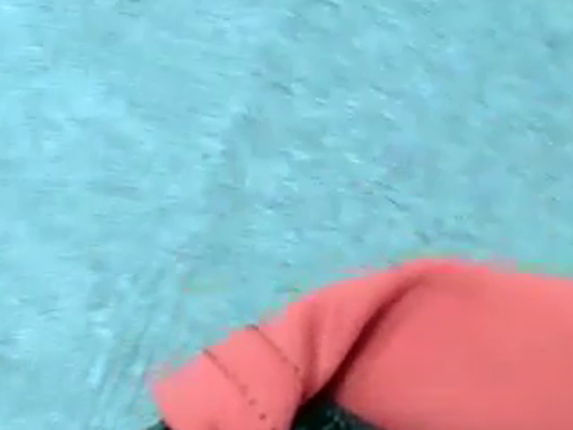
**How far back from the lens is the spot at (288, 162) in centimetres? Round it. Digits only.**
42

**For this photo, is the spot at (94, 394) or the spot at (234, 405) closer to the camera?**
spot at (234, 405)

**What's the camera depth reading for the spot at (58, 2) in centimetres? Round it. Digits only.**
47

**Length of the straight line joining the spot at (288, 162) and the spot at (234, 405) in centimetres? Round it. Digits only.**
30

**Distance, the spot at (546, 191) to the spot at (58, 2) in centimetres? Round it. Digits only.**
29

